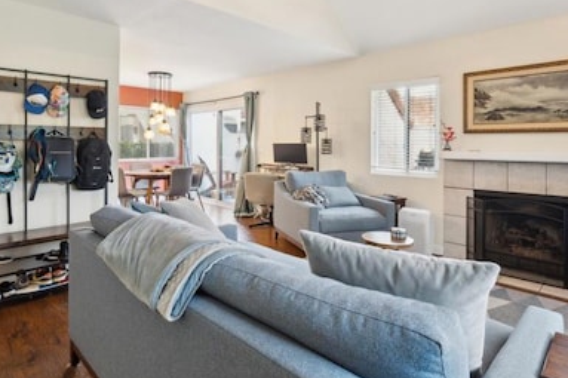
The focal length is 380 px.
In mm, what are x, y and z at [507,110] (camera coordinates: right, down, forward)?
(2268, -818, 3876)

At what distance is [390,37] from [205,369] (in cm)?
433

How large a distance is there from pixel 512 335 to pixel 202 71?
5.81m

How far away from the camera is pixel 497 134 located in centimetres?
399

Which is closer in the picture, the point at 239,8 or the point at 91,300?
the point at 91,300

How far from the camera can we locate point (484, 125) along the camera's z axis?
4.05 m

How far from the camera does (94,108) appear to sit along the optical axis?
134 inches

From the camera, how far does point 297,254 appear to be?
4.45 metres

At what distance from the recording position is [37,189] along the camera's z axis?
327 centimetres

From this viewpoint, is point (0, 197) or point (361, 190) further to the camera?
point (361, 190)

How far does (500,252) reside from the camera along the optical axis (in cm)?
400

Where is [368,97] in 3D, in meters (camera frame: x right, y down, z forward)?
(1.13, -1.26, 5.04)

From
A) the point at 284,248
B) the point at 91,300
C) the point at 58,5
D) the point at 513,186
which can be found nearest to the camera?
the point at 91,300

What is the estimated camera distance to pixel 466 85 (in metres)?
4.13

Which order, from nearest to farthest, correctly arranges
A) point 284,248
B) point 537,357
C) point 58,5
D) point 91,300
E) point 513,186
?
point 537,357 < point 91,300 < point 58,5 < point 513,186 < point 284,248

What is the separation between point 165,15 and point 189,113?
5.05 meters

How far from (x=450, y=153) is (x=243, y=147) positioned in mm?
3840

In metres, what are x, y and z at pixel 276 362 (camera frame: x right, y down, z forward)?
(-0.02, 0.40, 0.92)

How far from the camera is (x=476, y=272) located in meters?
1.09

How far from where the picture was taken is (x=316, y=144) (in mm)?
5676

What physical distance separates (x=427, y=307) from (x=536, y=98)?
12.1 feet

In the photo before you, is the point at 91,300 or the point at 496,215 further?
the point at 496,215

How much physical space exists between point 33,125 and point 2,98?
306 mm
